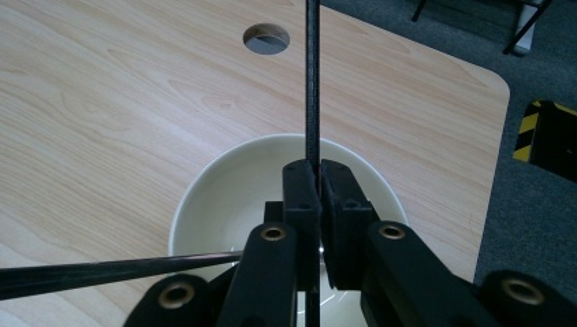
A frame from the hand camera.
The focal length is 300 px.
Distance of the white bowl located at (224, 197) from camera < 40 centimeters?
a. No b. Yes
b
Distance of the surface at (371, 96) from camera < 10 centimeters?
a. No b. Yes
a
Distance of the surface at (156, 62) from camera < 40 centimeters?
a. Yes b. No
a
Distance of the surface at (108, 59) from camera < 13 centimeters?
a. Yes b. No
b
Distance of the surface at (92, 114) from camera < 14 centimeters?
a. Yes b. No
b
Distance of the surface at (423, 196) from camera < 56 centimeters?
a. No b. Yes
b
